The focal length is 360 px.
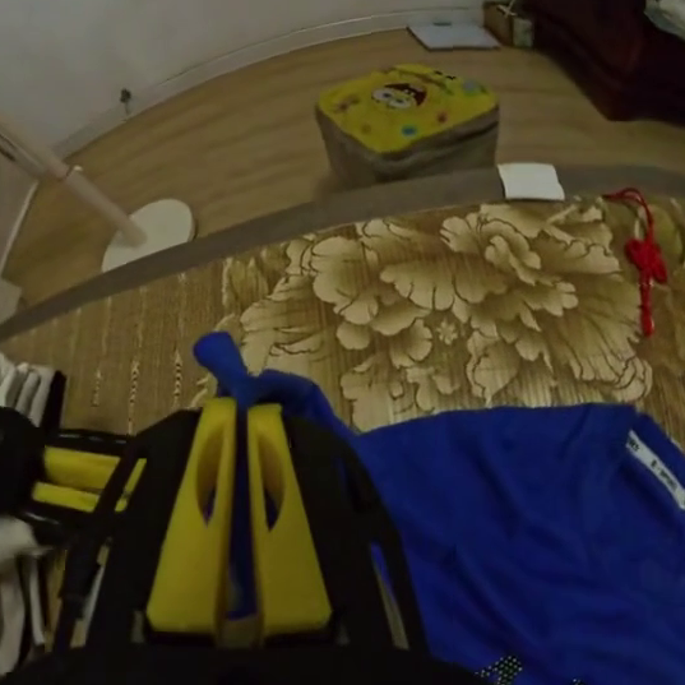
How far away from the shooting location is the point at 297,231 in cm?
36.8

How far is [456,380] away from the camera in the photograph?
28.6cm

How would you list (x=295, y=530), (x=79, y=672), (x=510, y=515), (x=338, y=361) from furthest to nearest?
(x=338, y=361), (x=510, y=515), (x=295, y=530), (x=79, y=672)

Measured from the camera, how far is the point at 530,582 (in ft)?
0.655

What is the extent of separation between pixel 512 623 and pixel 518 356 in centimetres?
19.6

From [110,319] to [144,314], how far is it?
0.059m

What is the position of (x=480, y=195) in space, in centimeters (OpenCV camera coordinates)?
(14.2, -14.8, 34.9)

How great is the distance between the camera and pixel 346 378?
0.299 meters

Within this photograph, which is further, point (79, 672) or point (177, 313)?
point (177, 313)

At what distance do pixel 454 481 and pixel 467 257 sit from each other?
0.193 meters

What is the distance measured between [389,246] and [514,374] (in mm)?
156

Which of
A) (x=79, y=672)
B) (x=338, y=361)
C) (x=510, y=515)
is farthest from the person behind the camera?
(x=338, y=361)

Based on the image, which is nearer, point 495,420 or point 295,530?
point 295,530

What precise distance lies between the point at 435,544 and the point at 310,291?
23.6 centimetres

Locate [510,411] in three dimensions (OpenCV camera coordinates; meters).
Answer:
(0.127, 0.045, 0.257)

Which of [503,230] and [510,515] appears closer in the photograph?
[510,515]

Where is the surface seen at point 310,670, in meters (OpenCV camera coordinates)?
(-0.002, 0.048, 0.039)

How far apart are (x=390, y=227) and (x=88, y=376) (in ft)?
1.230

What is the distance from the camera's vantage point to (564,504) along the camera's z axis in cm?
21.9

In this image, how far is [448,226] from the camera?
34.0cm

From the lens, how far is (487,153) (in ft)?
2.461

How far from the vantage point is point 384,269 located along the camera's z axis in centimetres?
33.3

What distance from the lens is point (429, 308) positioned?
1.024 ft
